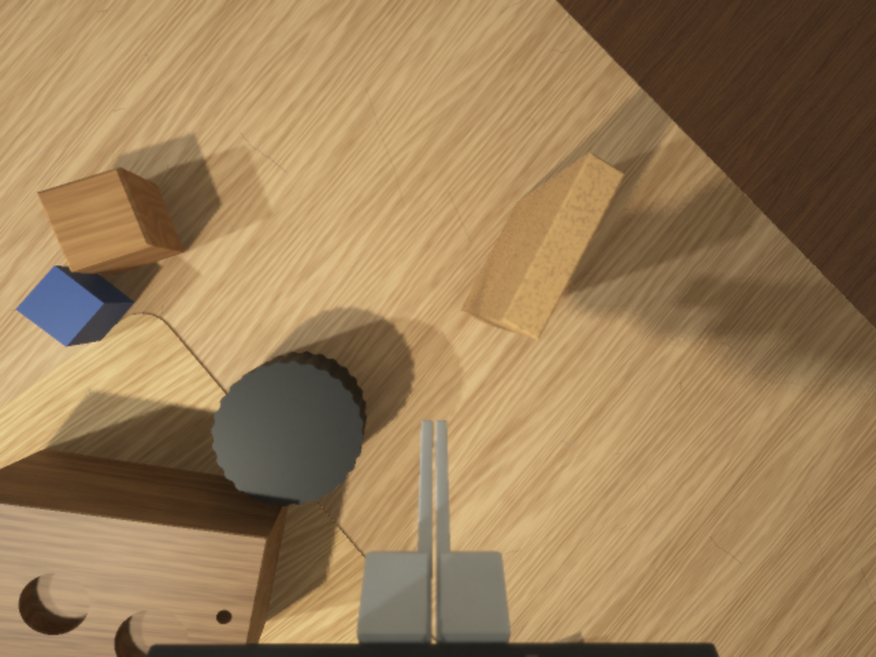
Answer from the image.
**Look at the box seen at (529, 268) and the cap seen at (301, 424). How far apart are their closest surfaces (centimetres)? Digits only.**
5.8

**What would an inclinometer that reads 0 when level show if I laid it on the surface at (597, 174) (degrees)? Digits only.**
0

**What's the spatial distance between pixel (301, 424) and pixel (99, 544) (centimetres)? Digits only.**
7.9

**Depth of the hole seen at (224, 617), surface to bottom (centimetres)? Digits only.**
0.4

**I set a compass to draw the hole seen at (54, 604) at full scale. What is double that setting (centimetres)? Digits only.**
2.3

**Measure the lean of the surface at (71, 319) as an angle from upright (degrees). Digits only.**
90

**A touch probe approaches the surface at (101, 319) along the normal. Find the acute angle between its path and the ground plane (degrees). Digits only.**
0

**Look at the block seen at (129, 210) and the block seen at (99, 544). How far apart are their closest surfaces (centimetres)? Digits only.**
8.1

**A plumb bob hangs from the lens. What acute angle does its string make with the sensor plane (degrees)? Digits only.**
82

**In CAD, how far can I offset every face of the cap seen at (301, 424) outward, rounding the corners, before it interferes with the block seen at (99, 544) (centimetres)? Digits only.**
0.5

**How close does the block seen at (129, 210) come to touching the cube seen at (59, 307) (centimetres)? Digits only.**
0.4

